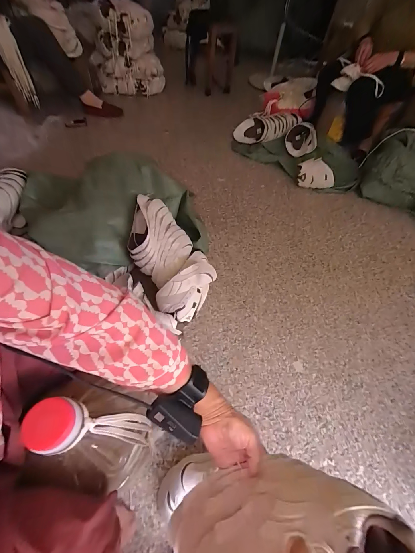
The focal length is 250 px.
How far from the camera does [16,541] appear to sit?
0.244 m

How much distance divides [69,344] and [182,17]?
2.295m

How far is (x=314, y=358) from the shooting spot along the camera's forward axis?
2.655 feet

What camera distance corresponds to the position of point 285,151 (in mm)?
1427

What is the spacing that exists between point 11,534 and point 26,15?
1.839 m

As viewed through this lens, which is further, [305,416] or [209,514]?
[305,416]

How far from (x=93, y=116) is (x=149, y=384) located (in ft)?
5.638

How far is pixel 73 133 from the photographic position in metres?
1.314

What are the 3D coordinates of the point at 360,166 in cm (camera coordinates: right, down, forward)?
(84.1, -60.2, 136.2)

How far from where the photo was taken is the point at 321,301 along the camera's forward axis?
93.4 centimetres

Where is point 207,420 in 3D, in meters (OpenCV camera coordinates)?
(0.000, 0.210, 0.363)

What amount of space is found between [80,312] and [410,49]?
1882mm

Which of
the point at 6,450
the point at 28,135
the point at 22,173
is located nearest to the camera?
the point at 6,450

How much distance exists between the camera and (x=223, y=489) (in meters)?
0.361

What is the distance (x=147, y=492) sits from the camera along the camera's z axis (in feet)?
1.941

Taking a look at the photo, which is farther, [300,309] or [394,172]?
[394,172]

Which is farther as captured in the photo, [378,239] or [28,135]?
[28,135]

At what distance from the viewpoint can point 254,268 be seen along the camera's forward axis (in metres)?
0.993

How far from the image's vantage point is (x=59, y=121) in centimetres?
128.6

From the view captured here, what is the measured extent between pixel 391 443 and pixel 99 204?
1127 millimetres

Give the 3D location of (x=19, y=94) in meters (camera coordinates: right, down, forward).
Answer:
(-0.970, -0.940, 1.283)

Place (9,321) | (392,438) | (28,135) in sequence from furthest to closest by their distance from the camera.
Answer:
(28,135), (392,438), (9,321)

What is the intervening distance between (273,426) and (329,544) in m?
0.446
